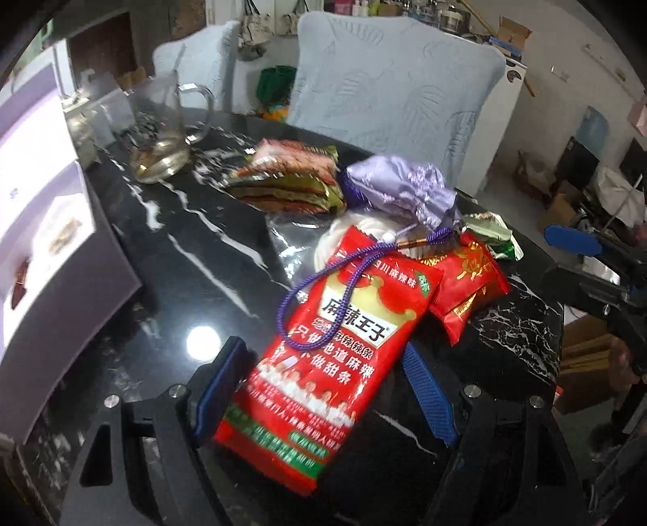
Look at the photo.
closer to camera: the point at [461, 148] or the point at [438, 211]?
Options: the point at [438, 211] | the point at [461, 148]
the point at [438, 211]
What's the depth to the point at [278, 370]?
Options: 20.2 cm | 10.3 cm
10.3 cm
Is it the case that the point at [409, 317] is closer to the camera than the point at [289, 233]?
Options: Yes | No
Yes
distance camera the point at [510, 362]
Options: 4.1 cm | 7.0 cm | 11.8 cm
11.8 cm
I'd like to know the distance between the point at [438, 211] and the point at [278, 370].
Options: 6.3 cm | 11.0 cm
11.0 cm
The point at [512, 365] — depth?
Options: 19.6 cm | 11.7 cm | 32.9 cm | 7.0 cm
11.7 cm
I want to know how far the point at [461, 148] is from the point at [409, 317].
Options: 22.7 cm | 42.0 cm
42.0 cm
